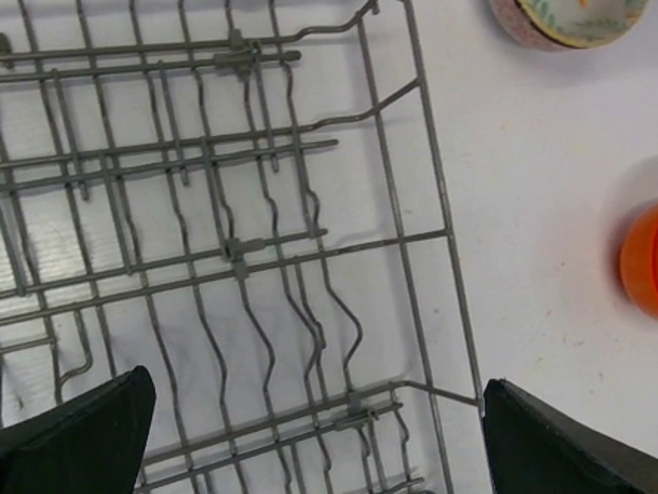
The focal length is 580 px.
fingertips to the bowl at 550,5 along approach axis = 365 millimeters
lateral correction for the bowl at 550,5 = right
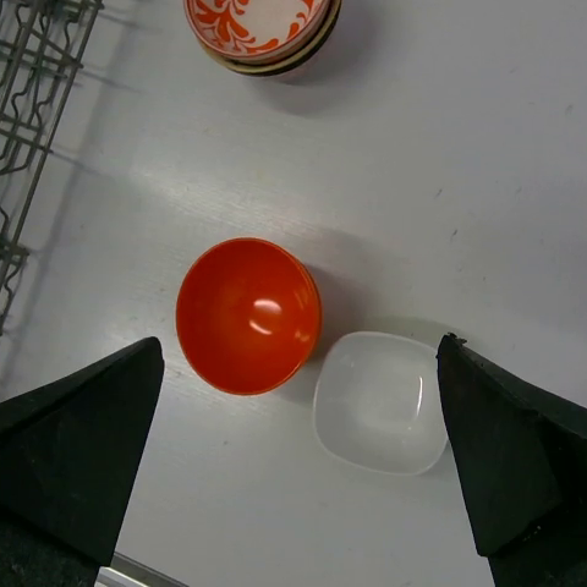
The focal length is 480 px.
fingertips to the bowl at 248,302 along approach axis = 157 millimeters
lateral correction for the bowl at 248,302 = left
